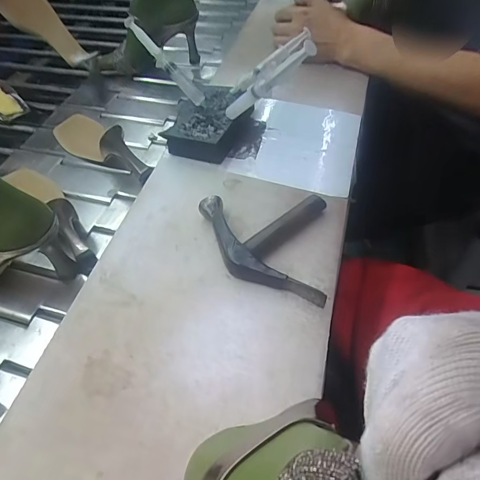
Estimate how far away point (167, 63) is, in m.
0.522
